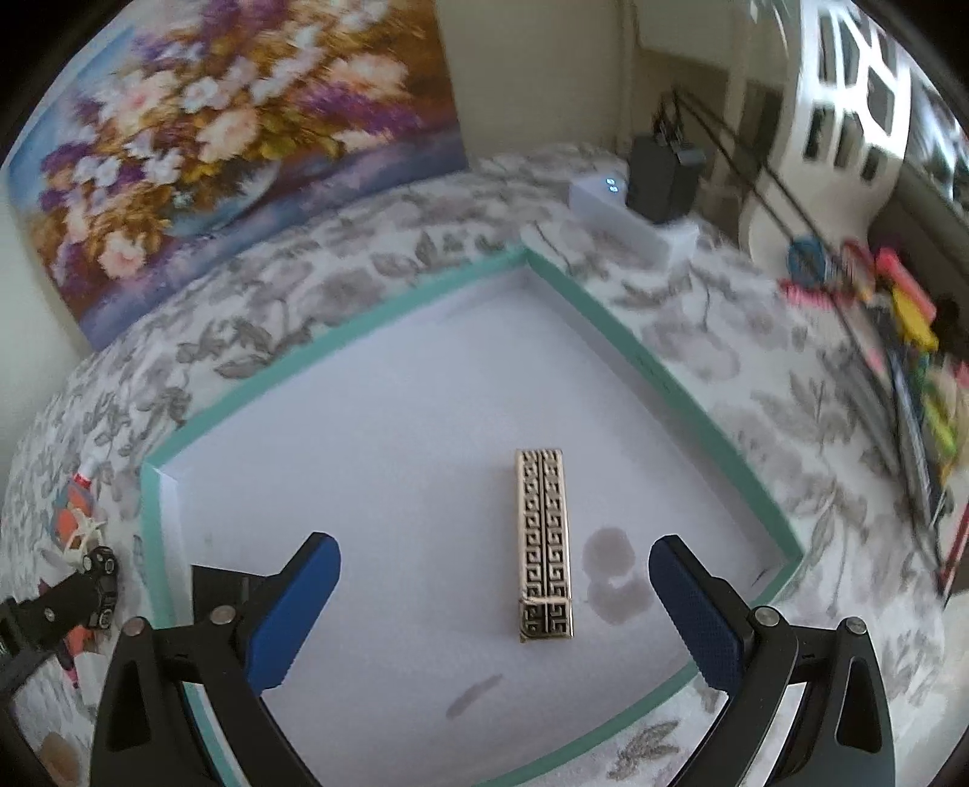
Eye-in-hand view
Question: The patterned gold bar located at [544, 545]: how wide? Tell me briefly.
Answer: roughly 1.9 cm

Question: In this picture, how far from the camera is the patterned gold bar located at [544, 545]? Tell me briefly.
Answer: The patterned gold bar located at [544, 545] sits about 13.9 cm away.

